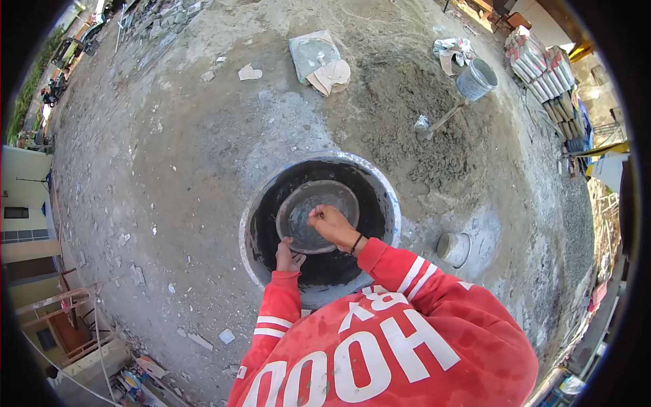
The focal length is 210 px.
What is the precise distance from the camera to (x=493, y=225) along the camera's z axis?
150.5 centimetres

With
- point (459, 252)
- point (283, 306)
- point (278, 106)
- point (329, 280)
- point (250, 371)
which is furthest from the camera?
point (278, 106)

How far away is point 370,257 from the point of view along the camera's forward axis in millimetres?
394

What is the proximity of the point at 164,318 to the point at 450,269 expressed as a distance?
293.8 centimetres

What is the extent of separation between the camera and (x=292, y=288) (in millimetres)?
496

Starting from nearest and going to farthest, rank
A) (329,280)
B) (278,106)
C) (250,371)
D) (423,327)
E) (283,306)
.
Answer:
(423,327)
(250,371)
(283,306)
(329,280)
(278,106)

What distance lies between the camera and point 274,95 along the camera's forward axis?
1.54 meters

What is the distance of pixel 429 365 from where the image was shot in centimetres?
15.6

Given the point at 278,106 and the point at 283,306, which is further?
the point at 278,106

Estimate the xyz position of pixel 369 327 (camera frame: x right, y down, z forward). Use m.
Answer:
(0.076, 0.178, 0.272)

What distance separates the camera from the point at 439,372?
0.14m

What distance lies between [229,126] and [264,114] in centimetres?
30.9

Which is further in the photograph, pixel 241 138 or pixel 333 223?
pixel 241 138

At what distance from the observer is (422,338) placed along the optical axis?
195 mm

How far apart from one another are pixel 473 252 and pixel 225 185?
7.231ft

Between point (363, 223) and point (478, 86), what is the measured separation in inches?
66.81

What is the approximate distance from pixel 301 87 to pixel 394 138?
0.88 meters

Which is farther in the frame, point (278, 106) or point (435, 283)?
point (278, 106)

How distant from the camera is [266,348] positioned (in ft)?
1.27

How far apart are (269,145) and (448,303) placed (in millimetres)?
1520

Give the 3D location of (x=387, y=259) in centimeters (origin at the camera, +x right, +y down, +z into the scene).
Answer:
(13.3, 9.8, 38.2)

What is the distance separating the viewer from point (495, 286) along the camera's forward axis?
1.49 meters

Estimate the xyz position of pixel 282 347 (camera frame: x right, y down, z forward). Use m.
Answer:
(-0.063, 0.241, 0.302)
